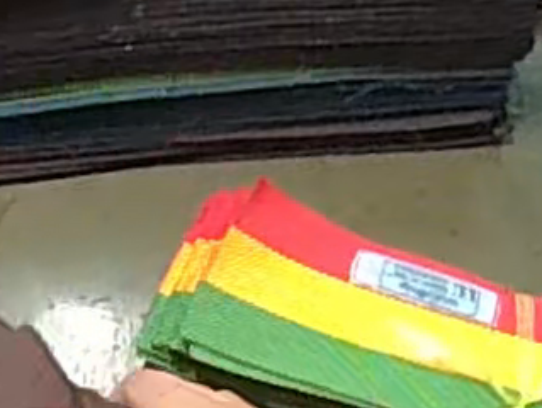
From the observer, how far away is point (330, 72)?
565 millimetres

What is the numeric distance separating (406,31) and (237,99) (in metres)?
0.089

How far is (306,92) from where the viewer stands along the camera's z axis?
0.569 metres

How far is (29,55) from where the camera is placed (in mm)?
529

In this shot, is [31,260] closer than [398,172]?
Yes

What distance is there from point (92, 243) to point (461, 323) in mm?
181

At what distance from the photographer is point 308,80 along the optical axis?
0.566 metres

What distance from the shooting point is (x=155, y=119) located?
0.564 m

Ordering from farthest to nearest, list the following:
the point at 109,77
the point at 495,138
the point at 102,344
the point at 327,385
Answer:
the point at 495,138, the point at 109,77, the point at 102,344, the point at 327,385

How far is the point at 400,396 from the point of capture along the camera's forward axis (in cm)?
44.2

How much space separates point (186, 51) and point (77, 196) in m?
0.090

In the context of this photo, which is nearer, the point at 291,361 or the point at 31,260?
the point at 291,361

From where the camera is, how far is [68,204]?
558 mm

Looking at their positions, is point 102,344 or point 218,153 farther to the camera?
point 218,153

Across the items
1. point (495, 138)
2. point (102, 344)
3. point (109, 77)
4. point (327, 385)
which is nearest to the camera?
point (327, 385)

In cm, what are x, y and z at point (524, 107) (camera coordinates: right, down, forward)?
(13.4, -5.1, 62.0)

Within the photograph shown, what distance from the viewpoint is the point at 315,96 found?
570 mm

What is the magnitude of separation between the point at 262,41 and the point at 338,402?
192 millimetres

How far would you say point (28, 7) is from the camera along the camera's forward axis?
1.706 feet

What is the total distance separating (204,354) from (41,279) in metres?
0.112

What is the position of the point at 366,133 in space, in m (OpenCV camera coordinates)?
(0.048, -0.036, 0.584)

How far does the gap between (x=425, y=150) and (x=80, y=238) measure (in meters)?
0.183

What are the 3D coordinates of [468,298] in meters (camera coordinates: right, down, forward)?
(0.081, 0.039, 0.477)
